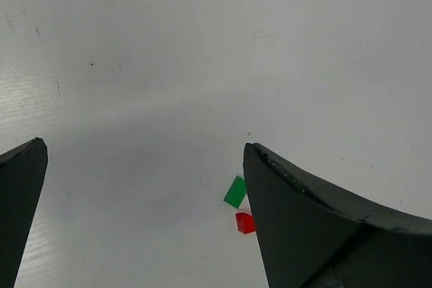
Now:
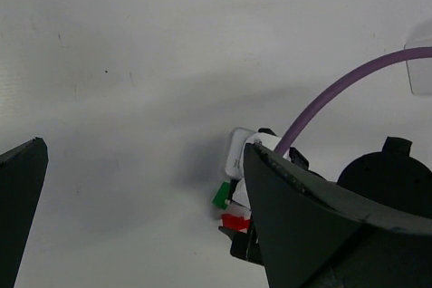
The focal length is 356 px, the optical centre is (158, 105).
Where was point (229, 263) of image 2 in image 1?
[246, 267]
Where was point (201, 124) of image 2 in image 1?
[205, 115]
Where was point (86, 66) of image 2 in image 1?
[69, 60]
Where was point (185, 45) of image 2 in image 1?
[181, 28]
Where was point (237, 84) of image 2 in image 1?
[247, 67]
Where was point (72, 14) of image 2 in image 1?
[50, 5]
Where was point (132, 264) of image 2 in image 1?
[133, 270]
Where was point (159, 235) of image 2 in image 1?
[163, 238]
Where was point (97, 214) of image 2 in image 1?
[90, 218]
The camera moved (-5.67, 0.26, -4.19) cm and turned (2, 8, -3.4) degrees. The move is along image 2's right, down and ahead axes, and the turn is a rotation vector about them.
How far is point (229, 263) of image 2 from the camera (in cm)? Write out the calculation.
Match in image 1: (246, 267)
Lens distortion: small
With the camera's turn undone = (246, 267) rotated by (-2, -8, 3.4) degrees = (186, 282)
Parallax in x = 186 − 229 = -43 px
Pixels from centre = 186 − 158 = 28 px
Depth = (focal length × move right − pixels from centre × move ahead) / parallax = (356 × (-5.67) − 28 × (-4.19)) / (-43) = (-2018.52 − (-117.32)) / (-43) = -1901.2 / (-43) = 44.2 cm
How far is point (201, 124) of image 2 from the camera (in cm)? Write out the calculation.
Match in image 1: (205, 115)
Lens distortion: small
With the camera's turn undone = (205, 115) rotated by (-2, -8, 3.4) degrees = (154, 129)
Parallax in x = 154 − 201 = -47 px
Pixels from centre = 154 − 158 = -4 px
Depth = (focal length × move right − pixels from centre × move ahead) / parallax = (356 × (-5.67) − (-4) × (-4.19)) / (-47) = (-2018.52 − 16.76) / (-47) = -2035.28 / (-47) = 43.3 cm
